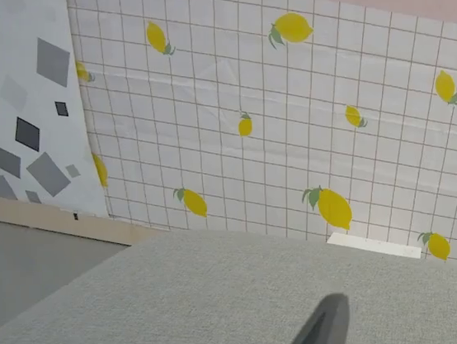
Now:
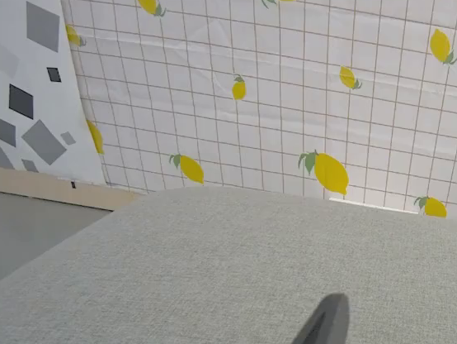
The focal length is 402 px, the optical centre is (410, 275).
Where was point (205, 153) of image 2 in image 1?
[210, 187]
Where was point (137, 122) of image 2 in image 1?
[142, 156]
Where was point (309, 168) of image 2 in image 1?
[313, 203]
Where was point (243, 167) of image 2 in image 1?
[247, 201]
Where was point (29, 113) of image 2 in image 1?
[35, 146]
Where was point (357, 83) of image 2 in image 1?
[363, 122]
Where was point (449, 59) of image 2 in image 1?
[454, 99]
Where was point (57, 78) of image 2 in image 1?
[64, 113]
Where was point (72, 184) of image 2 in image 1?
[74, 216]
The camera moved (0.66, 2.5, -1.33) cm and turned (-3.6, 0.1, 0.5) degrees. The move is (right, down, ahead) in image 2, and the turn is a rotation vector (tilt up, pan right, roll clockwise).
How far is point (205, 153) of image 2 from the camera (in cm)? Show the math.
Match in image 1: (210, 187)
Lens distortion: small
Without the rotation = (210, 187) rotated by (3.6, -0.1, -0.5) degrees = (205, 162)
Parallax in y = 162 - 153 = 9 px, too small to triangulate
Depth ≈ 94.5 cm
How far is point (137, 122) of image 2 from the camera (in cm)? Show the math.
Match in image 1: (142, 156)
Lens distortion: too large to triangulate
Depth ≈ 91.4 cm
